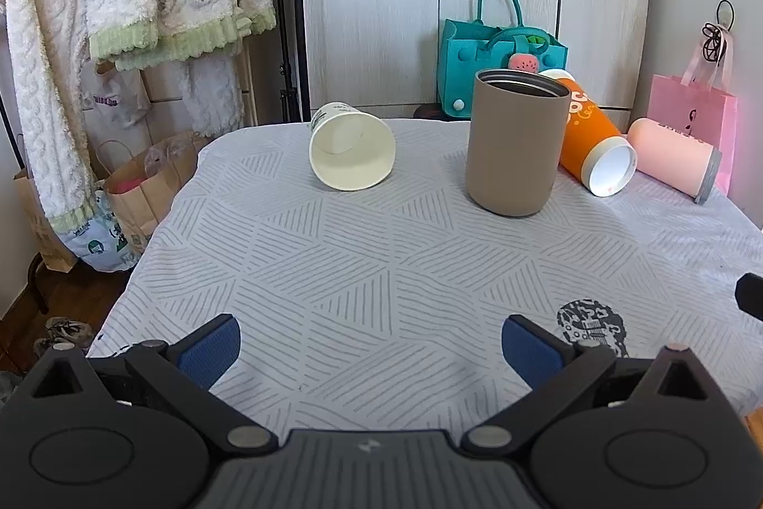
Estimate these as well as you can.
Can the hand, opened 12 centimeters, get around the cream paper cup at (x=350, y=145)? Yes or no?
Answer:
yes
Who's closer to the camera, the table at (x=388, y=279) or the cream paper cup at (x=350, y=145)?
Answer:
table
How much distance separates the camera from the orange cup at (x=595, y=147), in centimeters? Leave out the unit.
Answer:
32.2
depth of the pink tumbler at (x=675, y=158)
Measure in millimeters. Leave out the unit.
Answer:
338
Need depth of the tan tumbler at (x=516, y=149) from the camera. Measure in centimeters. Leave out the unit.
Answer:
27.9
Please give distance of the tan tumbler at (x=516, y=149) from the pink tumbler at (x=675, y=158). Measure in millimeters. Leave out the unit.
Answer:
225
